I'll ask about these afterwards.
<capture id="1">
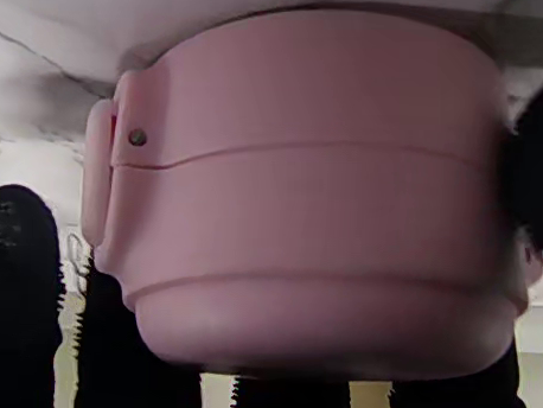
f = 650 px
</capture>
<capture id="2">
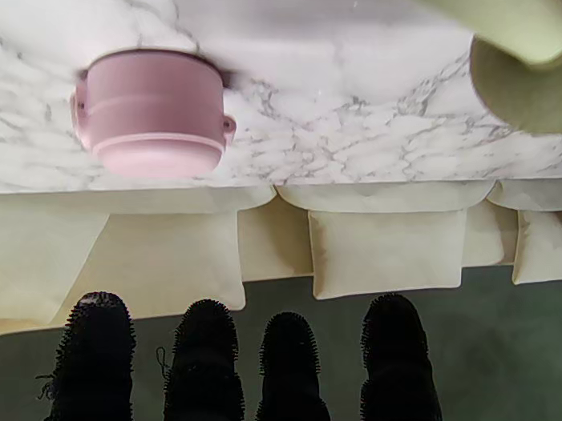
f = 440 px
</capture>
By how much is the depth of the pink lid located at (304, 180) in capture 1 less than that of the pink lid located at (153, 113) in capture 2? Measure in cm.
11.0
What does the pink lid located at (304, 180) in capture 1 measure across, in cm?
5.9
